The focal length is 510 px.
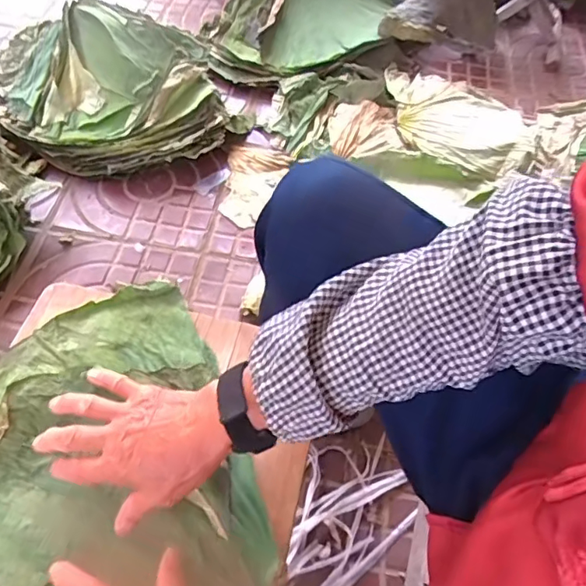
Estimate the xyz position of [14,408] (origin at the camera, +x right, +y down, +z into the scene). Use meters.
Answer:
(-0.253, 0.105, 0.465)

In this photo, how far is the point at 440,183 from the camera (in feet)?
3.491

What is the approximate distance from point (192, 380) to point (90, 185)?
2.229 feet

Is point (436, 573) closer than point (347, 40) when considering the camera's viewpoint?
Yes

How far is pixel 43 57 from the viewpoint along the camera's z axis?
101.8 centimetres

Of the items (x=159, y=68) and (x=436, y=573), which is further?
(x=159, y=68)

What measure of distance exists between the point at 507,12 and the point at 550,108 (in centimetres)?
30.4

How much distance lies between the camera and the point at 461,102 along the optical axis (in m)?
1.196

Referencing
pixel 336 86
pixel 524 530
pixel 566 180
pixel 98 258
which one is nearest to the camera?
pixel 524 530

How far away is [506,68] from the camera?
4.336ft

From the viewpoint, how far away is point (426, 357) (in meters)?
0.331

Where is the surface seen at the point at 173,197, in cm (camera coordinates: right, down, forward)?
(-24.2, -19.3, 103.1)

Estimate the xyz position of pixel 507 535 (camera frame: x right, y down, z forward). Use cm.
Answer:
(12.8, 14.4, 31.1)

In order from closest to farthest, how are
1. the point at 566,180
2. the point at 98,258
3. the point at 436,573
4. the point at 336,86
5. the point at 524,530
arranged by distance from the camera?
the point at 524,530 → the point at 436,573 → the point at 98,258 → the point at 566,180 → the point at 336,86

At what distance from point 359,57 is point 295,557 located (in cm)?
105.9

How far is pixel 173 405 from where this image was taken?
41.1 cm

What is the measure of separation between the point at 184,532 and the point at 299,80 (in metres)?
0.983

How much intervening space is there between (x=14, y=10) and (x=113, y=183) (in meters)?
0.732

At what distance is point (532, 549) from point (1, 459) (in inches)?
16.84

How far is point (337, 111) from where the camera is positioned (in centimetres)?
113.3

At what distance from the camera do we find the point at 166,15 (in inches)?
54.12

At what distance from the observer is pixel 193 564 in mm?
418

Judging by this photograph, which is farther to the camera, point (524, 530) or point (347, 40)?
point (347, 40)
